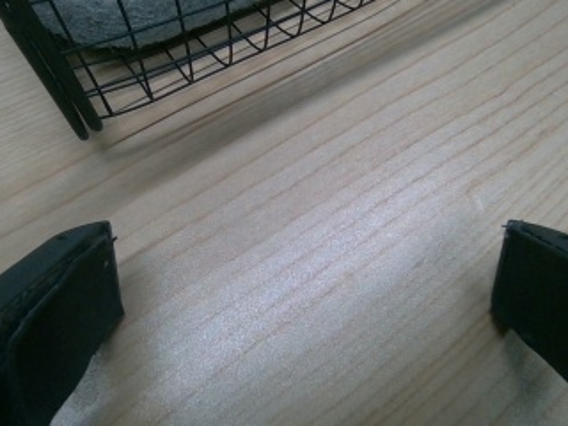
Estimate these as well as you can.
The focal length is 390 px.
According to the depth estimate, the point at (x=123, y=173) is 11.3 cm from the camera.
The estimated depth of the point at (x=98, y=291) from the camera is 7.3 cm.
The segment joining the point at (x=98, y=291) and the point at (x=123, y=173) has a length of 4.9 cm.
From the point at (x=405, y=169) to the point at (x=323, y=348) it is 5.8 cm.
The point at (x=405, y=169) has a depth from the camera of 11.8 cm.
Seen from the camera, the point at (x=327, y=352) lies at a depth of 9.4 cm.
